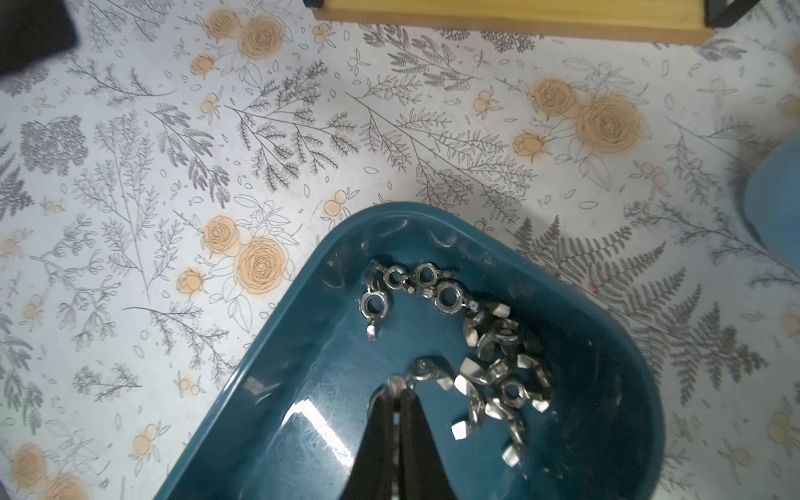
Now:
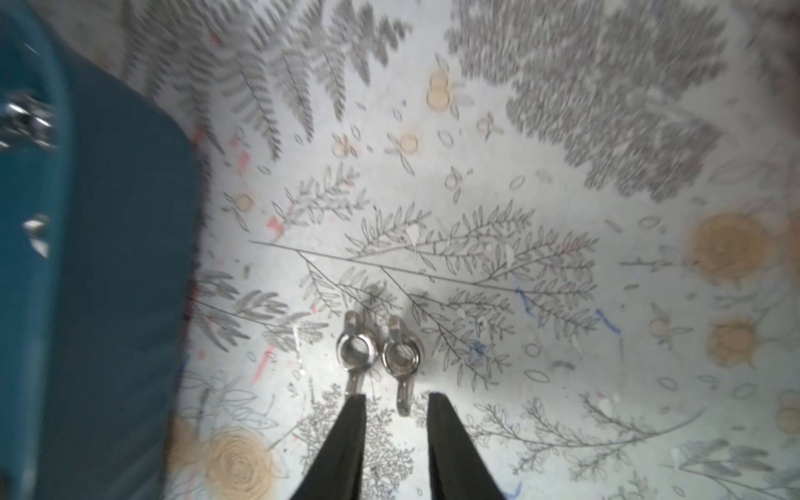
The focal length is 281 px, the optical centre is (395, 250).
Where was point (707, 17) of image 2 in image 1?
out of view
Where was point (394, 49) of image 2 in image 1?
[748, 373]
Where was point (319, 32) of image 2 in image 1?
[685, 328]
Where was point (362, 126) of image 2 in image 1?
[703, 420]
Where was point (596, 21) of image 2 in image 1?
out of view
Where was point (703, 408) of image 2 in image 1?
out of view
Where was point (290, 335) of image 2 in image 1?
out of view
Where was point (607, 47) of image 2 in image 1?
out of view
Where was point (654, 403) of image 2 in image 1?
out of view
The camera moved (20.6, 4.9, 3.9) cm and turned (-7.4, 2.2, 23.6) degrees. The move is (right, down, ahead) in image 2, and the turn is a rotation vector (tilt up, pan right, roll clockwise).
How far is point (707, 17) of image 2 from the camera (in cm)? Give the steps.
Same point in image 1: out of view, so can't triangulate
Estimated depth ≈ 12.2 cm
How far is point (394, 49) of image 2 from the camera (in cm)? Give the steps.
Same point in image 1: (748, 373)
Lens distortion: small, but non-square pixels can throw off triangulation
Estimated depth ≈ 13.5 cm
